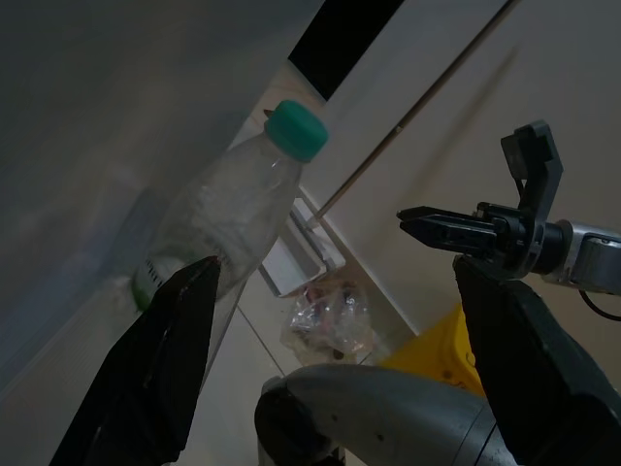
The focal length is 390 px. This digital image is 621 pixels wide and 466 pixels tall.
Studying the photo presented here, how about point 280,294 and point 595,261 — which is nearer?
point 595,261

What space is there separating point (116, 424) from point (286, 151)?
131mm

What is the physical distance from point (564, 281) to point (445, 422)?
0.538 ft

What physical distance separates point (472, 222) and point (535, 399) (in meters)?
0.260

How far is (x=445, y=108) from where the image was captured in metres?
0.852

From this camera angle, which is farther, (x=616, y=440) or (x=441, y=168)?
(x=441, y=168)

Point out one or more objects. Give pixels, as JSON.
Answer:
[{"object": "bottle", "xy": [228, 210]}]

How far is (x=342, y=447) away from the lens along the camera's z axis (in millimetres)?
404

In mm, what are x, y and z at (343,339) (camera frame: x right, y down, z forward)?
(72, 245, 896)

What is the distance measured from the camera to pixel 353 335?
0.915 meters

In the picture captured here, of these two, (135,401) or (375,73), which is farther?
(375,73)

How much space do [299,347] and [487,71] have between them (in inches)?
28.67

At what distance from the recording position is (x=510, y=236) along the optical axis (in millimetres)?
311

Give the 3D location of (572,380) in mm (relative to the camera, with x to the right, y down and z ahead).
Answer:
(45, 25, 65)

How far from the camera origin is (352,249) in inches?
38.93

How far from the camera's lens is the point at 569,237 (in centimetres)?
32.8

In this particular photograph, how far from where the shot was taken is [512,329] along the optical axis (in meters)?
0.078

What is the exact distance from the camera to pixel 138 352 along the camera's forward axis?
0.236ft
